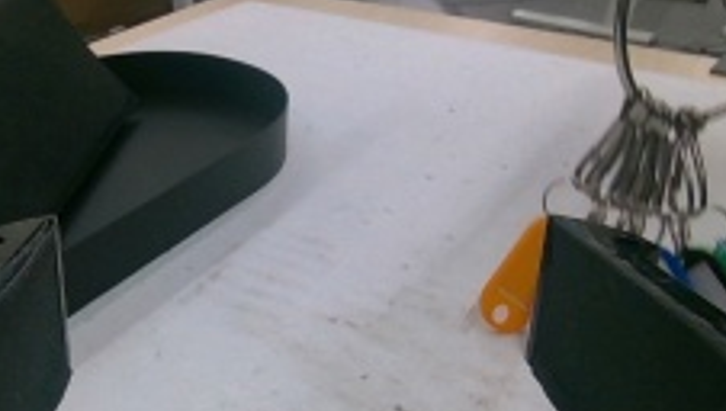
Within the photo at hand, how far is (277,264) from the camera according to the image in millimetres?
293

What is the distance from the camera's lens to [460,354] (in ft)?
0.83

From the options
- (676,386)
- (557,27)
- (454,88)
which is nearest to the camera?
(676,386)

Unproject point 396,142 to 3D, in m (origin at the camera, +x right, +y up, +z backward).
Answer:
(0.017, 0.034, -0.401)

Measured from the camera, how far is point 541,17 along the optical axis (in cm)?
287.5

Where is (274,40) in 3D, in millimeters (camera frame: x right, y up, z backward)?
(-71, 130, -552)

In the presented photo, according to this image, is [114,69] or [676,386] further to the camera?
[114,69]

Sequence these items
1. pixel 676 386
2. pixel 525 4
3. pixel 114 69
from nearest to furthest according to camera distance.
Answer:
pixel 676 386, pixel 114 69, pixel 525 4

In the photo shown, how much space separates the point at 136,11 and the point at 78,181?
2.47 m

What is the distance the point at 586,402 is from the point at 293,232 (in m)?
0.23

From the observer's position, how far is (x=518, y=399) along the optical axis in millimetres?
237

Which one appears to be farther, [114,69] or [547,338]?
[114,69]

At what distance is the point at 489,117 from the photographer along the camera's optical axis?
44.1cm

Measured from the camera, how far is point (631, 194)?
276 millimetres

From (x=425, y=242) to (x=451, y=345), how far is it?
6.7 centimetres

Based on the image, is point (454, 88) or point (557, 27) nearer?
point (454, 88)

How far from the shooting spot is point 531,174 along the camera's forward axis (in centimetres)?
37.8

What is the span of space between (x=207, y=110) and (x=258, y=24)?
199 mm

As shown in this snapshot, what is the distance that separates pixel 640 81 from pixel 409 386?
354mm

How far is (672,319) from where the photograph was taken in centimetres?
8.2

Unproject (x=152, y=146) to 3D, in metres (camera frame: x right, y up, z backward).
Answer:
(-0.118, 0.034, -0.379)

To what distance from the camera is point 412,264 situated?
301 millimetres

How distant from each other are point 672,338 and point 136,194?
0.29 metres
